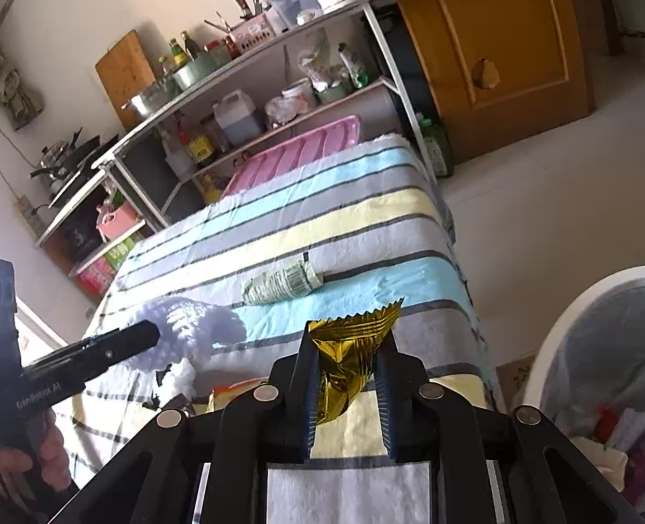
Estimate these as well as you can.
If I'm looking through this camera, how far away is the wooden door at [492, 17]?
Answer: 761 millimeters
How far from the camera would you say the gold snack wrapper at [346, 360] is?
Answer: 104 millimeters
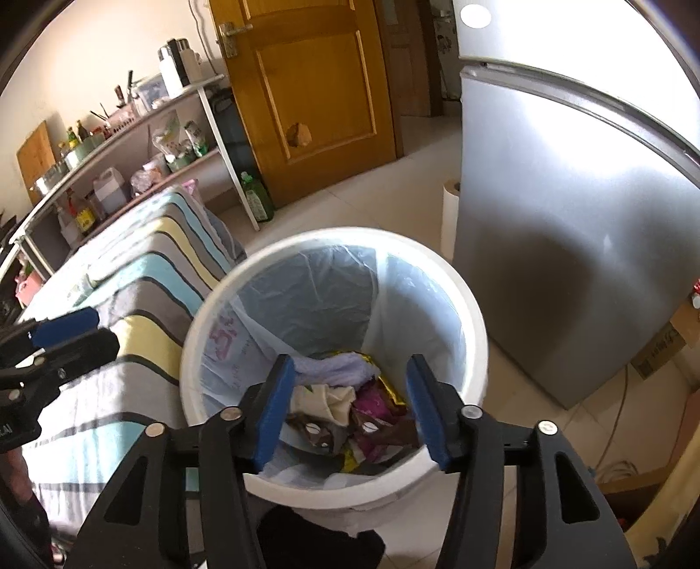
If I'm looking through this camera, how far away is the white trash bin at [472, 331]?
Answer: 172 millimeters
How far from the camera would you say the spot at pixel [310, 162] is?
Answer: 1205 millimeters
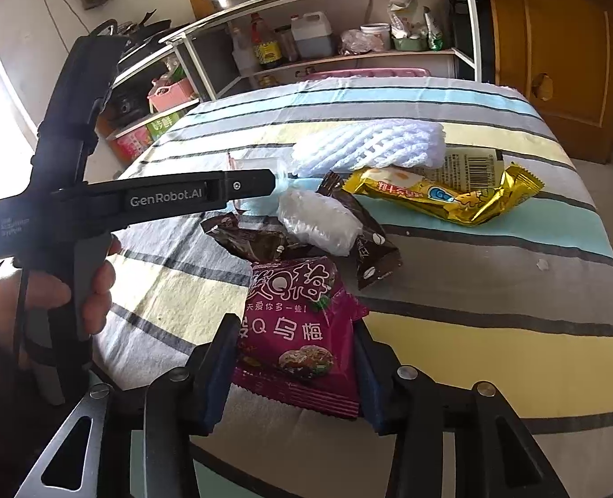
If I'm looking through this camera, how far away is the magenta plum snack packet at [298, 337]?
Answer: 100 millimeters
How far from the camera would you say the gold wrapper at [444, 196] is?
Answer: 152 millimeters
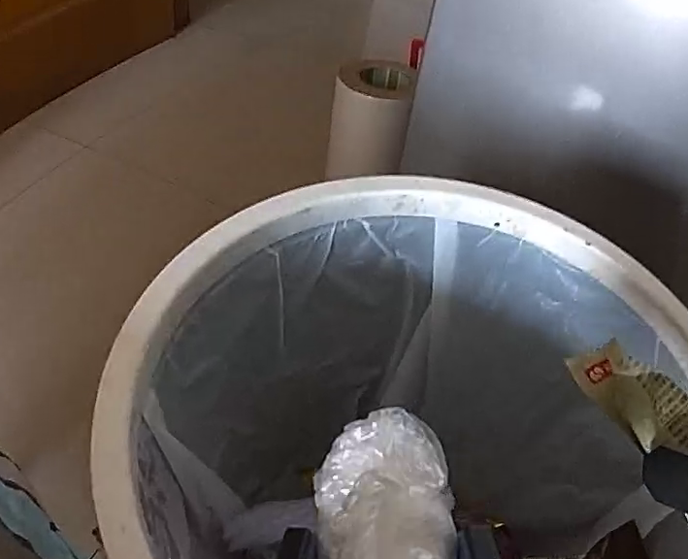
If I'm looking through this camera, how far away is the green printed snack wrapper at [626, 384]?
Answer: 166 millimeters
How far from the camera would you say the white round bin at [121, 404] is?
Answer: 174 millimeters
